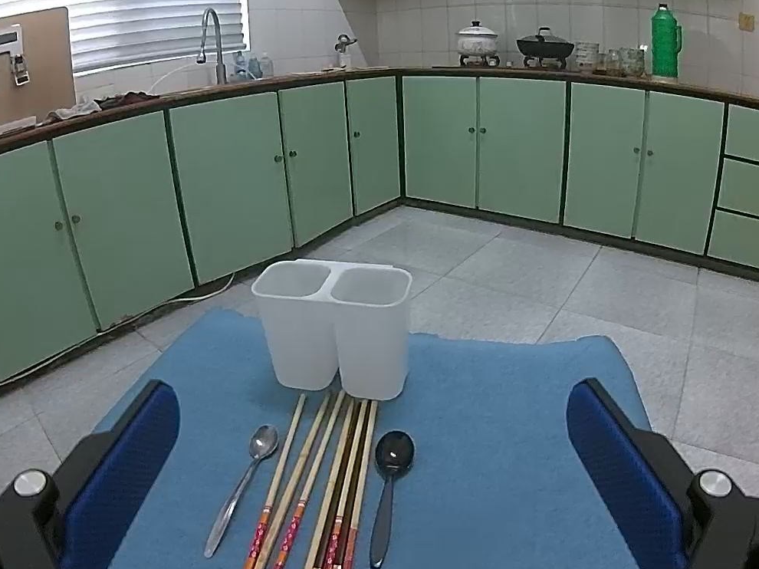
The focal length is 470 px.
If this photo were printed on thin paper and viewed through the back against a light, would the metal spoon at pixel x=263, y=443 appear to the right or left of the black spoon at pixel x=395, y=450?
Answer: right
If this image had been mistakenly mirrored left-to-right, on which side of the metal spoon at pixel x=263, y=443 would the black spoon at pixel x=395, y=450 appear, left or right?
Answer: left
